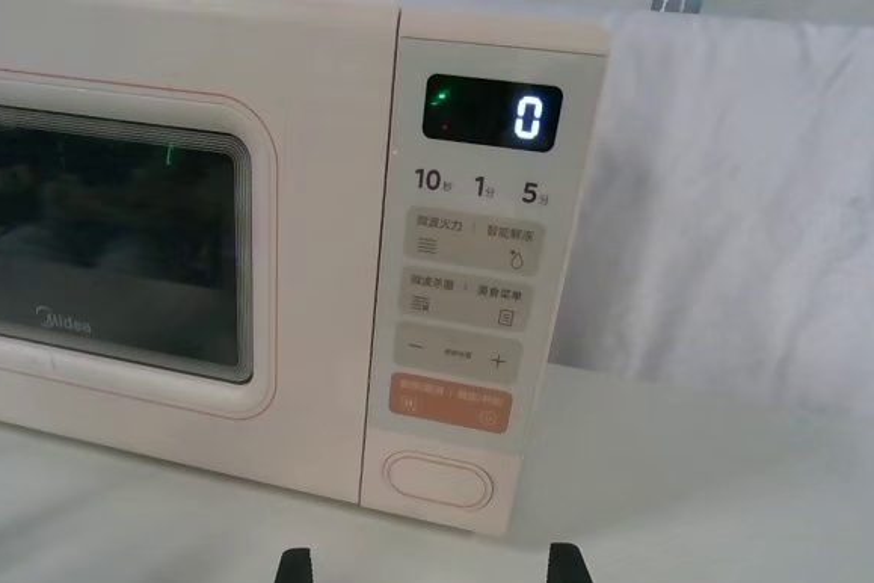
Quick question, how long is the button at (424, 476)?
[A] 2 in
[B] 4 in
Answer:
[A]
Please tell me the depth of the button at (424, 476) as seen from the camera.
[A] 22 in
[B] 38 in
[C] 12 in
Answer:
[C]
